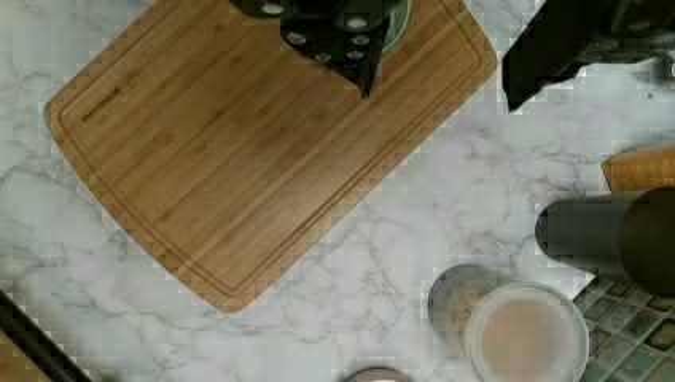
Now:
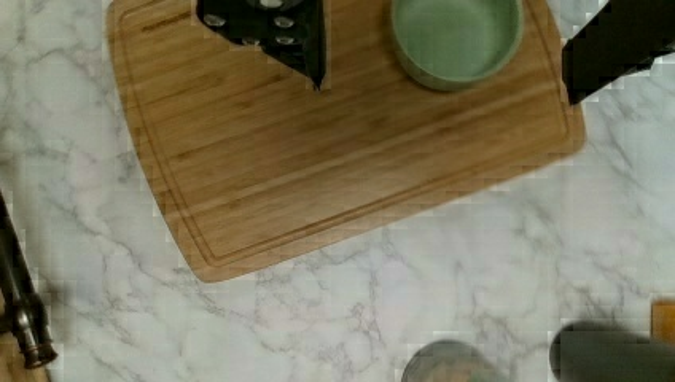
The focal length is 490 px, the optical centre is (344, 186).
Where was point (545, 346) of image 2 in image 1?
[530, 236]
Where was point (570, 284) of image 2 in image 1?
[530, 179]
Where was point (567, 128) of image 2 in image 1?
[478, 54]
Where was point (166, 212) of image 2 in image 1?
[173, 269]
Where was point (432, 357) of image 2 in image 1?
[444, 286]
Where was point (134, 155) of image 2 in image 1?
[123, 232]
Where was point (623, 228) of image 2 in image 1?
[554, 117]
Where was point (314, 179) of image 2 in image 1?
[287, 186]
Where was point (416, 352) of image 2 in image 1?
[430, 289]
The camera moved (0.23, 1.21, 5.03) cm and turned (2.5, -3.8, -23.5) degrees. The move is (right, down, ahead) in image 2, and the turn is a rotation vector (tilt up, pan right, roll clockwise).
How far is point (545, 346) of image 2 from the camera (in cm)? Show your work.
In image 1: (530, 236)
Lens distortion: small
With the camera's turn undone = (530, 236) rotated by (-2.5, 3.8, 23.5) degrees = (528, 338)
Shift in x = 528 − 545 = -17 px
Pixels from centre = 528 − 344 = 184 px
Depth = (focal length × move right − pixels from centre × move ahead) / shift = (490 × 0.23 − 184 × 5.03) / (-17) = (112.7 − 925.52) / (-17) = -812.82 / (-17) = 47.8 cm
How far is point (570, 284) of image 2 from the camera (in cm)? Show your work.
In image 1: (530, 179)
Lens distortion: small
With the camera's turn undone = (530, 179) rotated by (-2.5, 3.8, 23.5) degrees = (551, 284)
Shift in x = 551 − 570 = -19 px
Pixels from centre = 551 − 344 = 207 px
Depth = (focal length × move right − pixels from centre × move ahead) / shift = (490 × 0.23 − 207 × 5.03) / (-19) = (112.7 − 1041.21) / (-19) = -928.51 / (-19) = 48.9 cm
